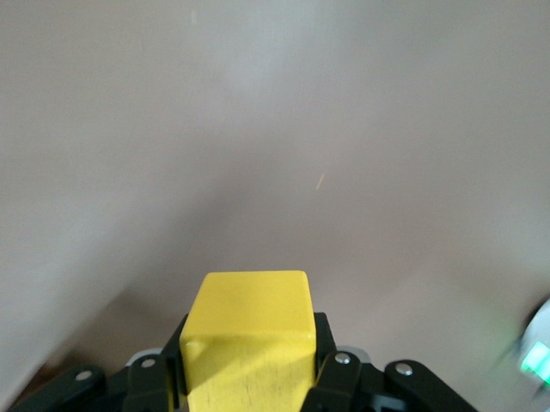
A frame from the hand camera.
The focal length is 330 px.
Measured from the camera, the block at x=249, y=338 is 11.8 centimeters away.
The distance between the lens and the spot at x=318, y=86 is 45.2 centimeters.
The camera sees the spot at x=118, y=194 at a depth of 46.8 centimeters.
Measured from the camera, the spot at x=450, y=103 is 47.7 centimeters away.
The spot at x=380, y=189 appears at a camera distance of 50.5 centimeters.
